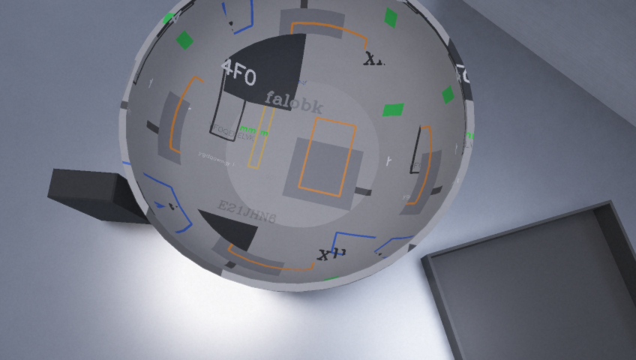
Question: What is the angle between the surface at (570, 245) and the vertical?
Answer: 90°

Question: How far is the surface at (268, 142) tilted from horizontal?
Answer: 0°

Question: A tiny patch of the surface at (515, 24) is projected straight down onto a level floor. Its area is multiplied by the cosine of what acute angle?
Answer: 90°

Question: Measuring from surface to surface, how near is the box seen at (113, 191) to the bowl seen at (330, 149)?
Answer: 5 mm

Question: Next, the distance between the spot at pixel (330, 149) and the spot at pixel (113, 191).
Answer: 121 mm

